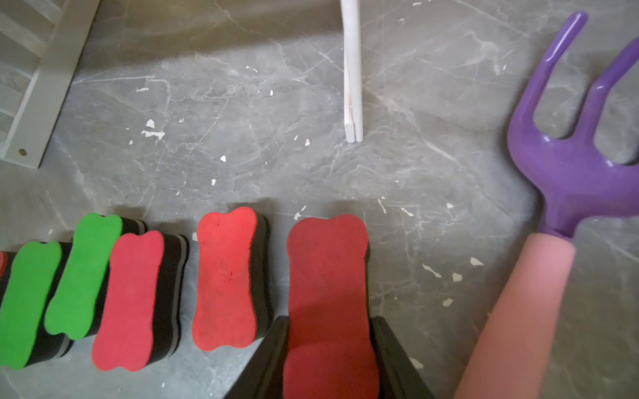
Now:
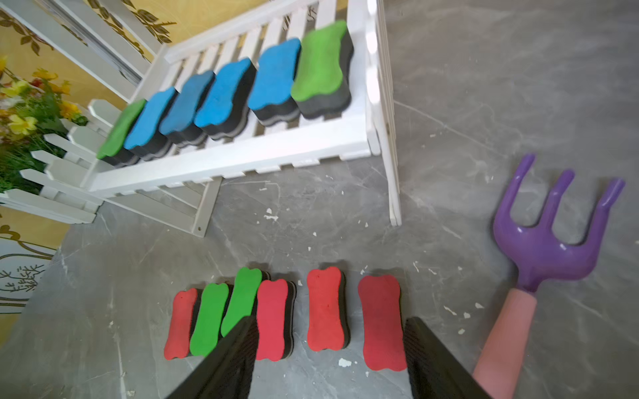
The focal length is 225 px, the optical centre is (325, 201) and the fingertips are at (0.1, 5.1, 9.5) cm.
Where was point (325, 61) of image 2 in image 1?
out of view
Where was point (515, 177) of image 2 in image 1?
[544, 60]
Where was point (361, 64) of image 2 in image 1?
out of view
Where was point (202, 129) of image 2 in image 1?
out of view
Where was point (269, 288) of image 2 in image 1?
[132, 248]
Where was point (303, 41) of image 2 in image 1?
out of view
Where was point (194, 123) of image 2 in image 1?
out of view
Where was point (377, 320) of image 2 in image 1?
[318, 292]
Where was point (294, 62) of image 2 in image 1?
out of view
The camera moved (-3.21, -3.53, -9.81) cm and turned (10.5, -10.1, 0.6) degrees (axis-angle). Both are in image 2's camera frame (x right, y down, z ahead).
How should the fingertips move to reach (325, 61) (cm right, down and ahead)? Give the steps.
In image 1: out of view, so can't triangulate
Depth ~ 16.0 cm
Right of the camera ~ 0.0 cm
Down from the camera ~ -9.3 cm
From the fingertips = (right, down, depth) - fingertips = (0.0, -9.3, 16.0) - (0.1, 5.1, 9.5) = (-0.1, -14.4, 6.5) cm
Would the fingertips close on that exact spot? no
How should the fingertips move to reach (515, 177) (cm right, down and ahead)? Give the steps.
In image 1: (544, 60)
Lens distortion: small
Corrected for the turn = (544, 60) rotated by (-10.5, 10.1, -0.6) degrees = (605, 87)
Disparity in x = 605 - 515 = 90 px
Pixels from centre = 605 - 325 = 280 px
Depth = (focal length * move right - pixels from centre * move ahead) / disparity = (225 * (-3.21) - 280 * (-9.81)) / 90 = (-722.25 - (-2746.8)) / 90 = 2024.55 / 90 = 22.5 cm
Right of the camera ~ 18.9 cm
Down from the camera ~ -2.2 cm
From the fingertips = (right, down, depth) - fingertips = (18.9, -2.2, 22.5) - (0.1, 5.1, 9.5) = (18.8, -7.3, 13.0) cm
Would the fingertips close on that exact spot? no
